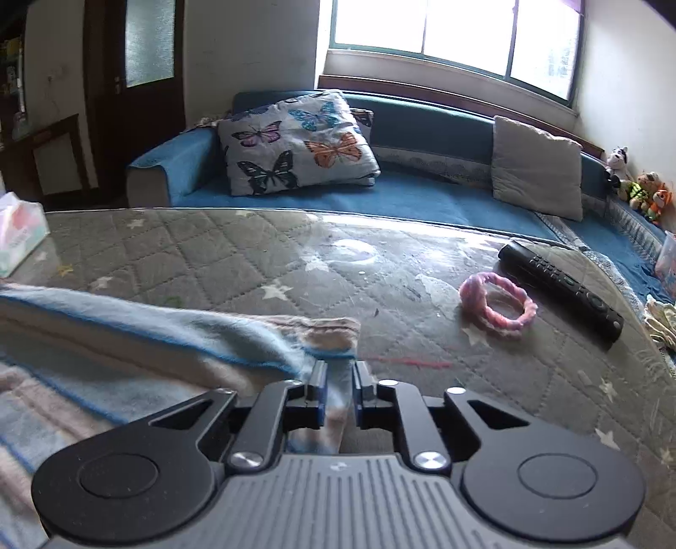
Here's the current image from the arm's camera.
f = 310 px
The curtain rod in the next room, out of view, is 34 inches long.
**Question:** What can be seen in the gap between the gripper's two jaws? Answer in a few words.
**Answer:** Part of a striped cloth

**Question:** what is distance of the point at (532, 104) to the camera
Answer in m.
**Answer:** 1.79 m.

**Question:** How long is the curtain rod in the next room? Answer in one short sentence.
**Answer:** The curtain rod is 34 inches long.

**Question:** i need the depth for the towel at (126, 338)
Answer in m.
**Answer:** 0.18 m.

**Question:** From this vantage point, how far off is the black remote at (562, 287)? Answer in m.
**Answer:** 0.26 m.

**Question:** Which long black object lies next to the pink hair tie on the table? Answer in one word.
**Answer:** Remote

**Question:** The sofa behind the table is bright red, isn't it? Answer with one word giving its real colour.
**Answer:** Blue

**Question:** the point at (399, 172) or the point at (322, 122) nearer to camera
**Answer:** The point at (322, 122).

